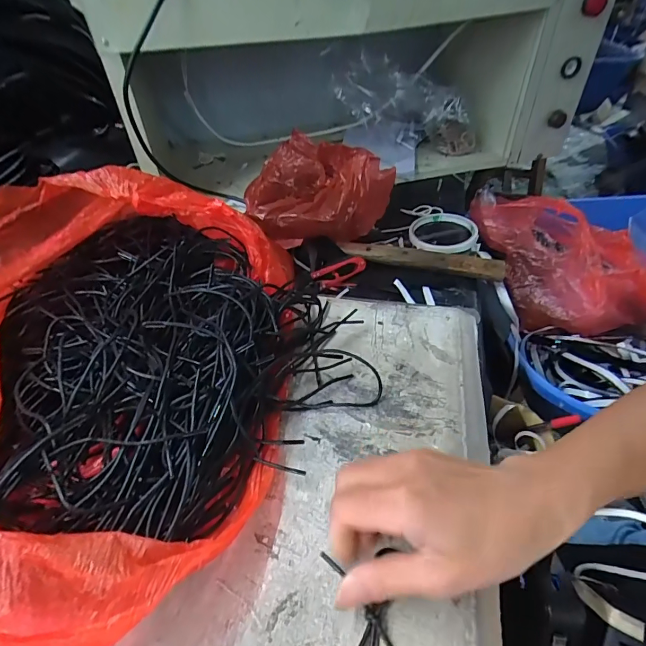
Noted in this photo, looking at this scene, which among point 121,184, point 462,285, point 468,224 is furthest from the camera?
point 468,224

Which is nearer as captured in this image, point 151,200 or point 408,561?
point 408,561

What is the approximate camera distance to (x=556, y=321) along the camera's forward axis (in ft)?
2.005

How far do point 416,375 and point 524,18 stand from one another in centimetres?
61.3

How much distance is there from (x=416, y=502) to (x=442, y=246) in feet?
1.198

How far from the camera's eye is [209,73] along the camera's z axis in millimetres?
623

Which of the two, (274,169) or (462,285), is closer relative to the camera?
(462,285)

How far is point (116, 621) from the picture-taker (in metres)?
0.189

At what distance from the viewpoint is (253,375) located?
305 millimetres

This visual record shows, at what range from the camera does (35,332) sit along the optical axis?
0.370m

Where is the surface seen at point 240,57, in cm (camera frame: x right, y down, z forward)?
(-11.4, -36.8, 57.3)

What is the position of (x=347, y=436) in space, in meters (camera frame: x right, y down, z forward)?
(0.019, 0.085, 0.310)

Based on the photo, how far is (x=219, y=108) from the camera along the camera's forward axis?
74.0 centimetres

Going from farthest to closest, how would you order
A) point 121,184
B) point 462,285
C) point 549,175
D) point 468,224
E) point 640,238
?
point 549,175, point 640,238, point 468,224, point 462,285, point 121,184

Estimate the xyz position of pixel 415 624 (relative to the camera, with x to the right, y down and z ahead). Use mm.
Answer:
(50, 164, 224)

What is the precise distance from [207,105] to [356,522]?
75.3 centimetres

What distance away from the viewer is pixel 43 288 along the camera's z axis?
0.408 metres

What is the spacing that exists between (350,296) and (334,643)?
316mm

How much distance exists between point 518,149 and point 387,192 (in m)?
0.324

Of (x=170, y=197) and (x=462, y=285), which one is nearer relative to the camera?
(x=170, y=197)

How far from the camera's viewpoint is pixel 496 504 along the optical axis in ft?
0.692

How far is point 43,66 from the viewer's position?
2.122 ft

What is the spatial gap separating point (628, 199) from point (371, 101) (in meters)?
0.541
